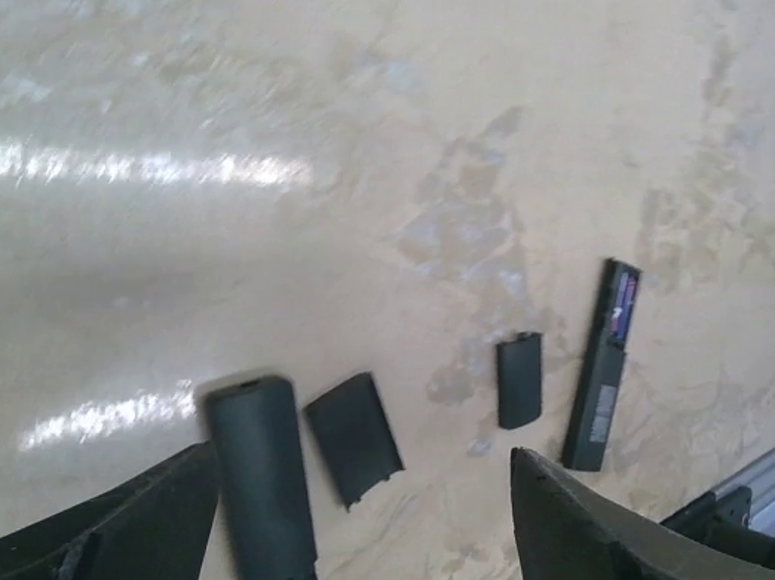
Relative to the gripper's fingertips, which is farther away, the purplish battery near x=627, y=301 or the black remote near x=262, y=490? The purplish battery
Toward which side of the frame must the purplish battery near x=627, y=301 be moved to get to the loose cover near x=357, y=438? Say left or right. Left
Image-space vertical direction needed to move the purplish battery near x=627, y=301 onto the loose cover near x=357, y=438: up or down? Down
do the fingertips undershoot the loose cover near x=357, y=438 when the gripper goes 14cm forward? No
